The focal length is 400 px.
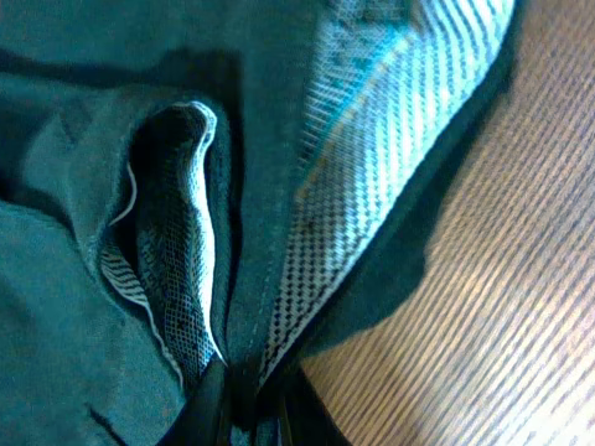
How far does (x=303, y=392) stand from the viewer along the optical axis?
2.78 inches

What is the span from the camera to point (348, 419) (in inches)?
5.71

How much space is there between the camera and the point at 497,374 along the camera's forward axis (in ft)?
0.412

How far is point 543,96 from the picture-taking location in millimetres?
120

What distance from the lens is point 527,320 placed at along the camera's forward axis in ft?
0.401

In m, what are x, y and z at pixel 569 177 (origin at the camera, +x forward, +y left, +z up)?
(0.118, -0.075, 0.013)

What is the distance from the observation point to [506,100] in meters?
0.123

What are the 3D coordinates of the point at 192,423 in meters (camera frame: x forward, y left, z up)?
(0.059, 0.016, -0.030)

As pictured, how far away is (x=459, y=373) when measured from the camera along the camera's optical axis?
0.130 meters

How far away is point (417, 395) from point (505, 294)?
4.3cm

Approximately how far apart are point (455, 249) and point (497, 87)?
0.049 meters

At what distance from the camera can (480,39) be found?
0.390 feet

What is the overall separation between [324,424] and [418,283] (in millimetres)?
82

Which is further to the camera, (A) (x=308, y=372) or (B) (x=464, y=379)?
(A) (x=308, y=372)

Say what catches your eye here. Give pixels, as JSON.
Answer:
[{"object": "fabric", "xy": [65, 248]}]

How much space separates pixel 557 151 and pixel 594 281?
3.7cm
